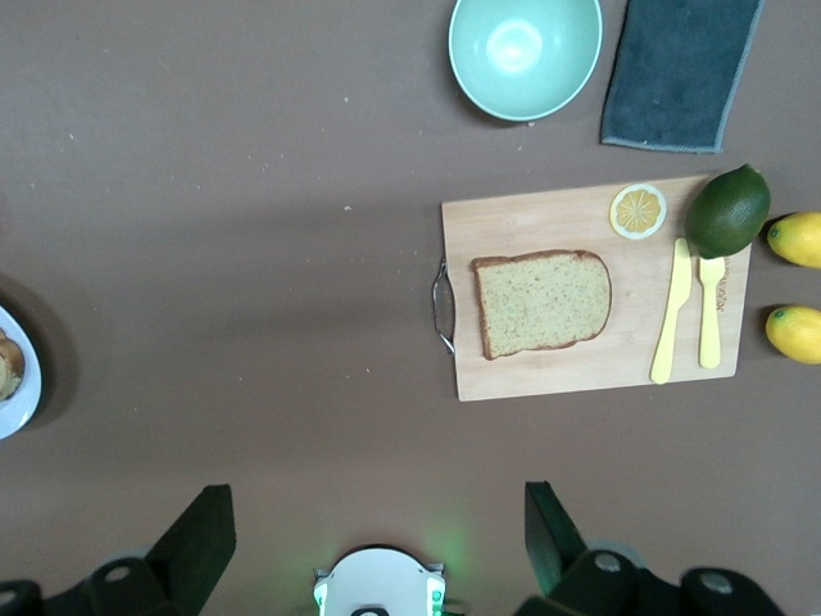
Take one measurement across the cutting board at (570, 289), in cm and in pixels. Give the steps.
True span ~ 24.0 cm
Endpoints: (454, 300), (669, 281)
Span in the image = sqrt((669 - 454)**2 + (300 - 281)**2) = 216 px
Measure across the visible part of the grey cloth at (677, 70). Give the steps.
True span ~ 12.4 cm
Endpoints: (617, 56), (737, 84)
Span in the image = sqrt((737 - 617)**2 + (84 - 56)**2) = 123 px
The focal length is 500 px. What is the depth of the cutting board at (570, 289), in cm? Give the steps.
Distance = focal length * true span / span in the image = 500 * 24.0 / 216 = 55.6 cm
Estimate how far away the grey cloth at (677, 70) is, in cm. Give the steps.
Distance = focal length * true span / span in the image = 500 * 12.4 / 123 = 50.4 cm
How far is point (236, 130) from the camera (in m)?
0.503
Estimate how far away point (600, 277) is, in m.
0.533
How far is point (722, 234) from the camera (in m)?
0.471
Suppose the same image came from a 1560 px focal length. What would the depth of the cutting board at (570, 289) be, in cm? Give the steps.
Distance = focal length * true span / span in the image = 1560 * 24.0 / 216 = 173.3 cm
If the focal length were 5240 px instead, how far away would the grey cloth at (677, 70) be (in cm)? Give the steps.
Distance = focal length * true span / span in the image = 5240 * 12.4 / 123 = 528.3 cm
